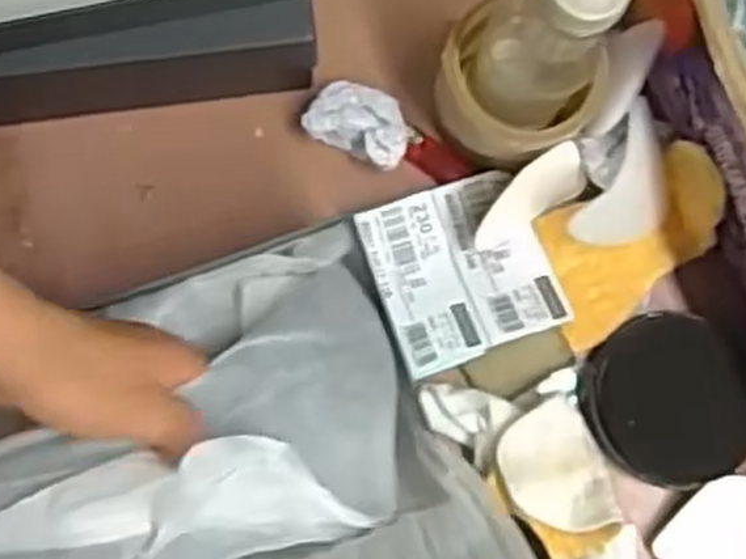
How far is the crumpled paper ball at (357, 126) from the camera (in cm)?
61.8
